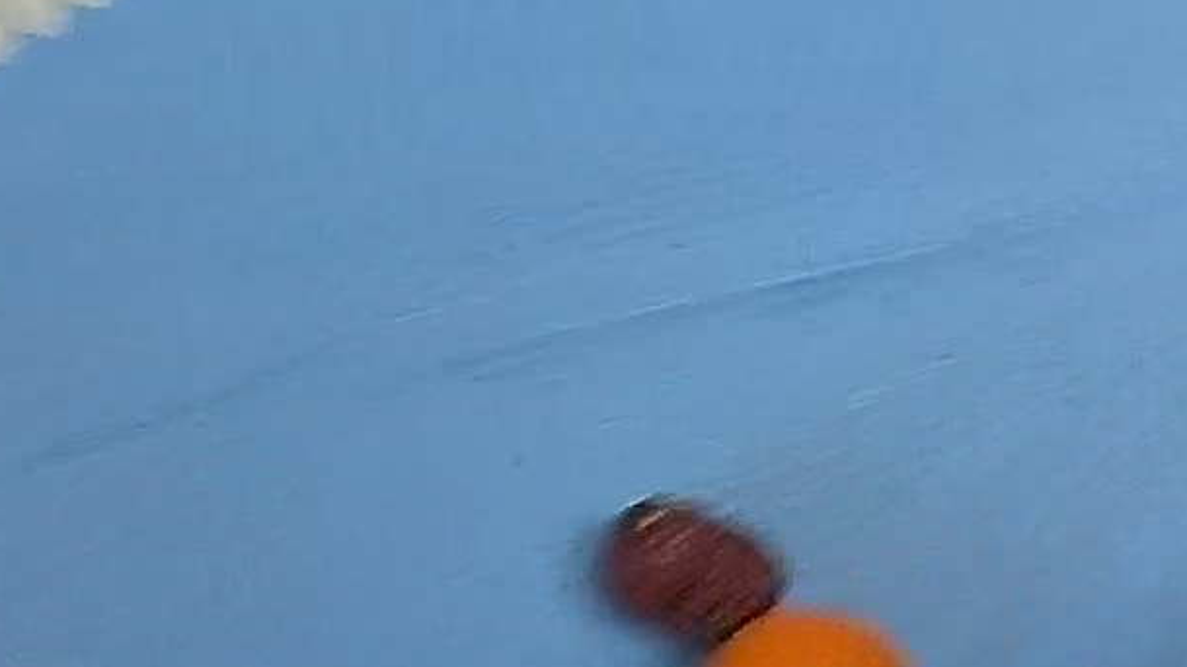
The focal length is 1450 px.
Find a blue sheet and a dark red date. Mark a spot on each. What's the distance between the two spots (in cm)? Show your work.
Blue sheet: at (47, 418), depth ~ 28.2 cm
Dark red date: at (690, 568), depth ~ 25.0 cm
Offset in the image plane ~ 13.2 cm
Depth offset = 28.2 - 25.0 = 3.2 cm
Straight-line distance = sqrt(offset in the image plane**2 + depth offset**2) = sqrt(13.2**2 + 3.2**2) = 13.6 cm
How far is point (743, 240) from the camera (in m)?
0.301
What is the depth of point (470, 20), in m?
0.330
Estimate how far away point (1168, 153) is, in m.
0.314
